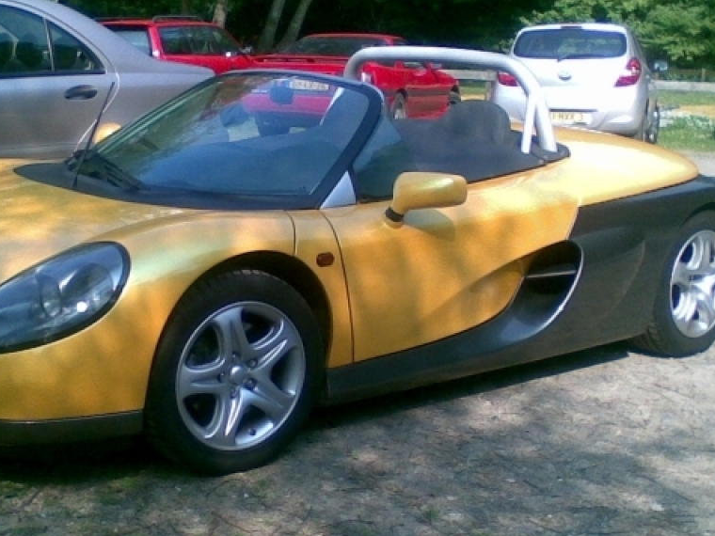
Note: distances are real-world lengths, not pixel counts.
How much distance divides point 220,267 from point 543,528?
1288 mm

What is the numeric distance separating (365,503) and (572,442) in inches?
40.4

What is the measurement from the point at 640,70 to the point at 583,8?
2452cm

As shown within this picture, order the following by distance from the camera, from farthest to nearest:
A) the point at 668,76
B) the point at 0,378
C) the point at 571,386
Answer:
the point at 668,76, the point at 571,386, the point at 0,378

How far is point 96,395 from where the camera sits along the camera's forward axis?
12.9 ft

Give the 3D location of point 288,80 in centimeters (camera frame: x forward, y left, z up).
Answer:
(525, 28, 75)

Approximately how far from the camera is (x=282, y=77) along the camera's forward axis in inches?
208

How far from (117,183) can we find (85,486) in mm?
1207

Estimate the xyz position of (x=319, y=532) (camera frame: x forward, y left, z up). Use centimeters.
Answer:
(390, 11, -79)

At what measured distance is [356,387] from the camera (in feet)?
15.3

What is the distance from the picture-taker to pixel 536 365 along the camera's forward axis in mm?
5845

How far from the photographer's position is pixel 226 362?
13.9 ft

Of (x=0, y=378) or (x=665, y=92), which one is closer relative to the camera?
(x=0, y=378)

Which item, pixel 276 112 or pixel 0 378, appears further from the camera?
pixel 276 112

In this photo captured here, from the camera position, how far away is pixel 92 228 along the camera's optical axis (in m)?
4.26

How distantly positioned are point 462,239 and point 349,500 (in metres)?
1.19

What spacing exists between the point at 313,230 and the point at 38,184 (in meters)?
1.13

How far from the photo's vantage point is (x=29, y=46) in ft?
24.6

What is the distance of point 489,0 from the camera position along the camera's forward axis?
4009 cm

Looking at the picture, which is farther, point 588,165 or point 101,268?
point 588,165

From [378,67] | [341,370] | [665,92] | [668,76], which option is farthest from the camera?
[668,76]

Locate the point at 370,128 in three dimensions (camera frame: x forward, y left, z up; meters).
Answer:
(4.95, -0.05, 0.52)

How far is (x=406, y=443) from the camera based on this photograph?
472 centimetres
